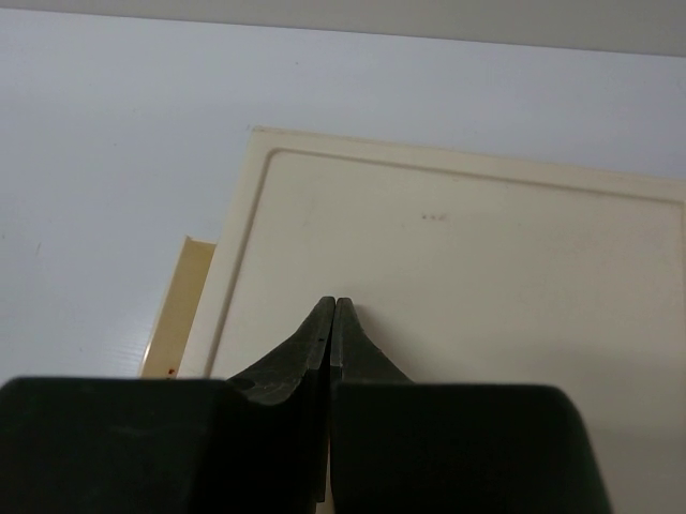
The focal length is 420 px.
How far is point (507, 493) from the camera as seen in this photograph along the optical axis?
0.094 feet

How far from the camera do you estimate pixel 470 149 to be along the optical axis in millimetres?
431

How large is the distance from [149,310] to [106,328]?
0.044 meters

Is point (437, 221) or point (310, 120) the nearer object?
point (437, 221)

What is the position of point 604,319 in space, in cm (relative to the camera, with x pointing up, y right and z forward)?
(-2.2, 8.6, 14.3)

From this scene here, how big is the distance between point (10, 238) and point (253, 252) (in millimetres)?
427

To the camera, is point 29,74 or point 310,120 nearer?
point 310,120

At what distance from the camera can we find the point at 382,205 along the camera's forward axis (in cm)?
16.3

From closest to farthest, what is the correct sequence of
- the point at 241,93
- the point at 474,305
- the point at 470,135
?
1. the point at 474,305
2. the point at 470,135
3. the point at 241,93

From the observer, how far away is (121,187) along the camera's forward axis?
1.468 ft

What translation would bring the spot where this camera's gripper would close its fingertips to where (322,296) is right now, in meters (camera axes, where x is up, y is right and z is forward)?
(0.004, -0.005, 0.004)

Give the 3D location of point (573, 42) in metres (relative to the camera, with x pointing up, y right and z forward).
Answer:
(0.231, 0.241, 0.453)

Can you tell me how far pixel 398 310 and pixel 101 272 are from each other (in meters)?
0.380

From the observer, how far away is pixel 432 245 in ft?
0.514

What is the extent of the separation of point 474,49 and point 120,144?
41.0 centimetres

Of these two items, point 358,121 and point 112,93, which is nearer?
point 358,121

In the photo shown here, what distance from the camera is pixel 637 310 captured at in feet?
0.468

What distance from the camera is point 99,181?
45.2 cm

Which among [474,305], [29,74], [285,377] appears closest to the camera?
[285,377]

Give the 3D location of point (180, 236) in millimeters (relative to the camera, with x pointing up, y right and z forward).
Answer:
(18, -174, 425)

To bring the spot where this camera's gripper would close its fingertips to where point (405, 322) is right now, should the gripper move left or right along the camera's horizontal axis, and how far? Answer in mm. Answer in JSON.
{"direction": "right", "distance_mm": 25}

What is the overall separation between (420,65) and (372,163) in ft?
1.160

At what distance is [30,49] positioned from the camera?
51.8cm

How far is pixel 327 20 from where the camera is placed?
0.480 metres

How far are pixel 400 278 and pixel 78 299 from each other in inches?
15.29

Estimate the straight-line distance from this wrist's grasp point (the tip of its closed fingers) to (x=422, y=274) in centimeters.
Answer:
3.4

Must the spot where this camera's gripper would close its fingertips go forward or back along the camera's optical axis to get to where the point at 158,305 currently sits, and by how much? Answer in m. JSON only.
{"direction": "forward", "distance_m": 0.254}
